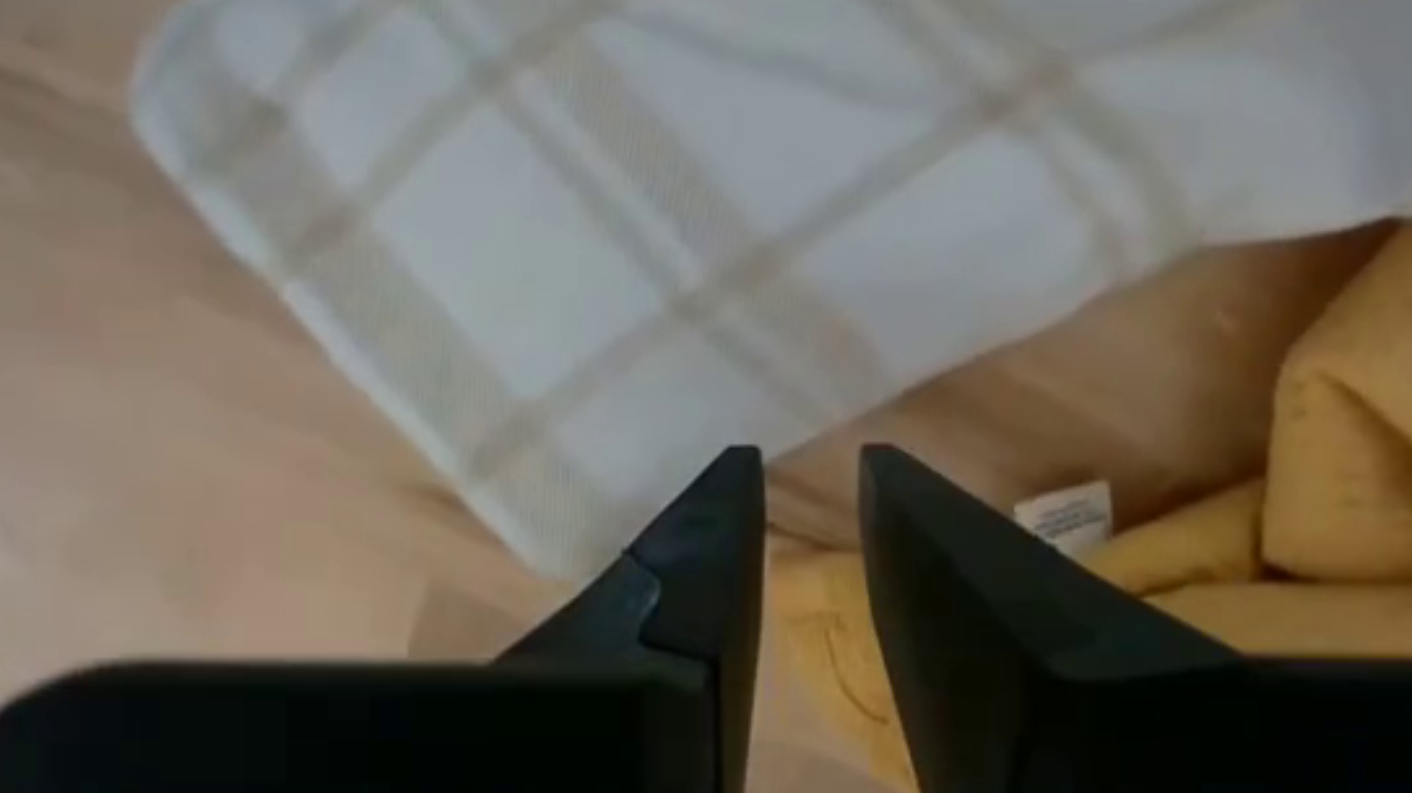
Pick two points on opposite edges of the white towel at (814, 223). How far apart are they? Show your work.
True size ≈ 22.9 cm
Opposite edges: (209, 223), (1374, 223)
Apparent size = 1374 − 209 = 1165 px
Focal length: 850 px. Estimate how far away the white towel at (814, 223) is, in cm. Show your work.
Distance = focal length × true size ÷ apparent size = 850 × 22.9 ÷ 1165 = 16.7 cm
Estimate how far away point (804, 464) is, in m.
0.208
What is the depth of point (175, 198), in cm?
21.5
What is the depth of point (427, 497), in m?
0.220
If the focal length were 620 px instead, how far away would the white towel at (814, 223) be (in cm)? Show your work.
Distance = focal length × true size ÷ apparent size = 620 × 22.9 ÷ 1165 = 12.2 cm
